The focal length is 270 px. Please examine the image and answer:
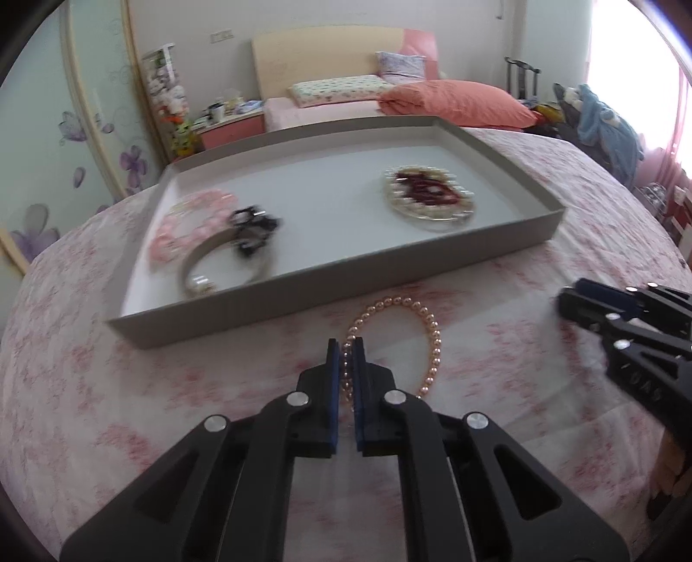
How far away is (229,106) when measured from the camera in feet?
4.749

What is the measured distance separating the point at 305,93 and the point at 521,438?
5.929 ft

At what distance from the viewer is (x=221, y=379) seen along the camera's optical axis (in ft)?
0.398

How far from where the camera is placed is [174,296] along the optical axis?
154mm

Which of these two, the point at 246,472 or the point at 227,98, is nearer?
the point at 246,472

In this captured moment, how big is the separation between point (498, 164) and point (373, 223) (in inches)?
5.91

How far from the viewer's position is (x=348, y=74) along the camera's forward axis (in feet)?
5.188

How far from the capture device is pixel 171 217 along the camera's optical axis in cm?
19.8

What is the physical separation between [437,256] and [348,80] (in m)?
1.939

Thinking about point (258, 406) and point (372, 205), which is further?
point (372, 205)

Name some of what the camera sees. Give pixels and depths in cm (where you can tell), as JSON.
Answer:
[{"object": "grey tray", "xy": [337, 277], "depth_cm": 12.8}, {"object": "pearl bracelet", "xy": [426, 335]}, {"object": "bangle", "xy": [225, 268]}, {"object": "pink bead bracelet", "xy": [190, 225]}]

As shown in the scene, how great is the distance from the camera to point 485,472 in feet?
0.151

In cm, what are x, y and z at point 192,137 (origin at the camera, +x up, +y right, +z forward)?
(102.4, -107.7, 144.3)

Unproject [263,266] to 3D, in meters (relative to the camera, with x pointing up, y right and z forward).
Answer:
(0.010, -0.049, 0.157)

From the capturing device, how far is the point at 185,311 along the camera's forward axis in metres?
0.114

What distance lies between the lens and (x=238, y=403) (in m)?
0.113

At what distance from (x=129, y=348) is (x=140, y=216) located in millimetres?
109
